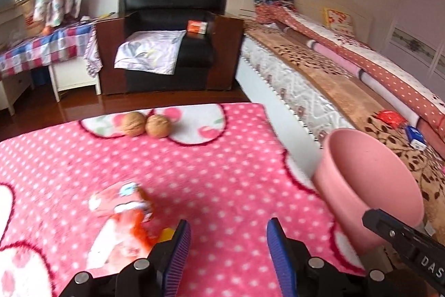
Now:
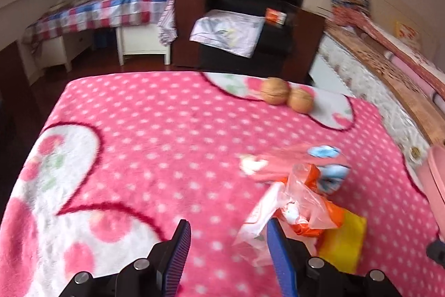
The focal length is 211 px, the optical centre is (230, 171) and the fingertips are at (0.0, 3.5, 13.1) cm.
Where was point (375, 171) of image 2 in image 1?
[238, 178]
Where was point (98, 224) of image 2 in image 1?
[14, 256]
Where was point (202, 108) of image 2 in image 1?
[76, 155]
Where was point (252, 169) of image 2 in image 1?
[94, 207]
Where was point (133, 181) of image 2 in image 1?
[30, 224]
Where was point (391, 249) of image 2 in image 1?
[249, 259]
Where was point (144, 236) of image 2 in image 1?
[37, 262]
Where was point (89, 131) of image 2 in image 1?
[7, 189]
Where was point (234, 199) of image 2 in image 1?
[87, 229]
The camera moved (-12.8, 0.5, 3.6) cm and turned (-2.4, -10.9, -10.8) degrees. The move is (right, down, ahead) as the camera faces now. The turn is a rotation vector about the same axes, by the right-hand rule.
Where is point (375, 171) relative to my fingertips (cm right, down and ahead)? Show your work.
Match in image 1: (238, 178)
Lens distortion: too large to triangulate
Depth ~ 22.6 cm
Right of the camera ~ 18.8 cm
Down from the camera ~ 0.0 cm
From the fingertips = (right, down, depth) - fingertips = (18.8, 0.0, 22.6) - (0.0, 3.5, 13.1) = (18.8, -3.5, 9.5) cm
If I closed now, would that point be between the fingertips? no
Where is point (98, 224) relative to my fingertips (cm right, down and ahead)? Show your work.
Match in image 1: (14, 256)
Lens distortion: too large to triangulate
Depth ~ 13.9 cm
Right of the camera ~ -10.4 cm
Down from the camera ~ 4.1 cm
From the fingertips = (right, down, depth) - fingertips = (-10.4, 4.1, 13.9) - (0.0, 3.5, 13.1) = (-10.4, 0.6, 0.8) cm
If I closed now, would that point be between the fingertips? no
